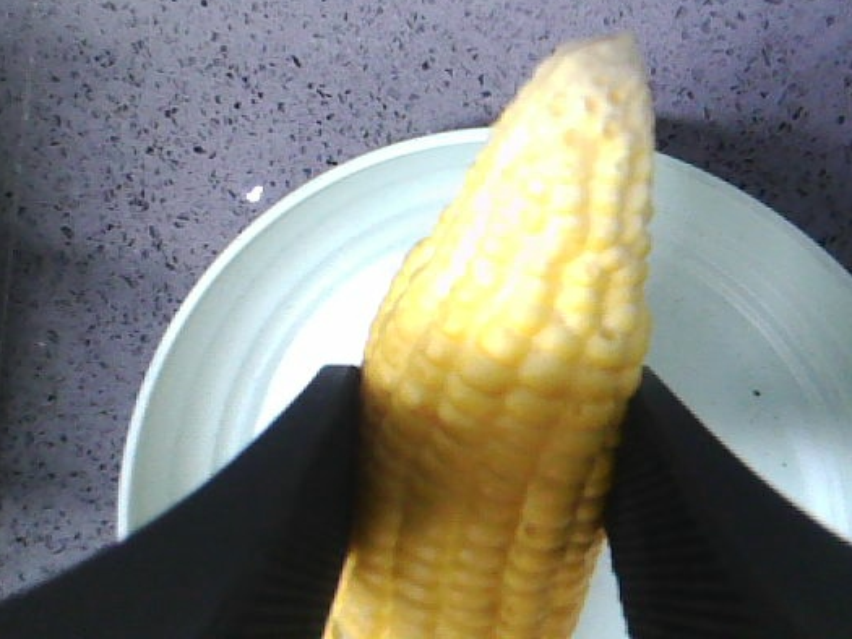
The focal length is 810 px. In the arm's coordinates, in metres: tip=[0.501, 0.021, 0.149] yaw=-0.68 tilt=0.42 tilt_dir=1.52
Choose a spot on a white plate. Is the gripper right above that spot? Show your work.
White plate: at (771, 343)
Where the gripper would land: (490, 427)
Offset right in the image ≈ 0.046 m
Offset up in the image ≈ 0.004 m
Image right, in the arm's axes = (cos(yaw), sin(yaw)) = (cos(-0.68), sin(-0.68)) = (0.778, -0.629)
Image up, in the arm's axes = (-sin(yaw), cos(yaw)) = (0.629, 0.778)
Move = offset right × image right + offset up × image up = 0.046 × (0.778, -0.629) + 0.004 × (0.629, 0.778) = (0.038, -0.026) m
Goal = tip + move = (0.501, 0.021) + (0.038, -0.026) = (0.539, -0.005) m
Length of the move = √(0.038² + (-0.026)²) = 0.046 m
Lined up (within 0.02 m)? 0.046 ≥ 0.02, so no
